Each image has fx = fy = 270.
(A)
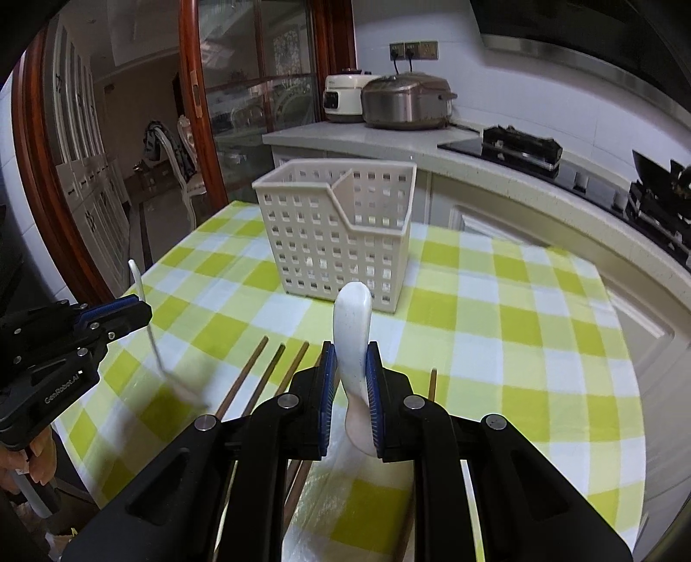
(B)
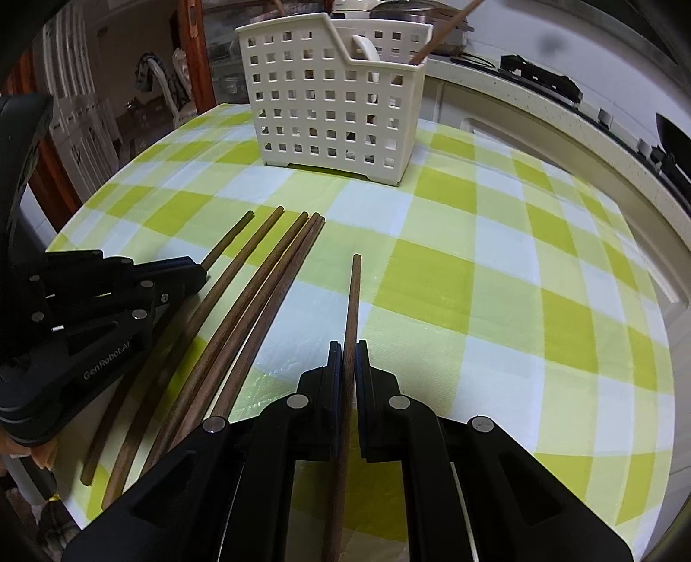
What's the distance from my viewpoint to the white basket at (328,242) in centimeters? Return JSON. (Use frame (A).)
{"result_cm": 25.5}
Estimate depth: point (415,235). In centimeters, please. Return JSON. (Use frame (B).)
{"result_cm": 18.2}
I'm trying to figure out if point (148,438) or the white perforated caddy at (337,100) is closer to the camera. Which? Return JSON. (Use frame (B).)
{"result": "point (148,438)"}
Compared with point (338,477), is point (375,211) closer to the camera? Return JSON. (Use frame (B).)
{"result": false}
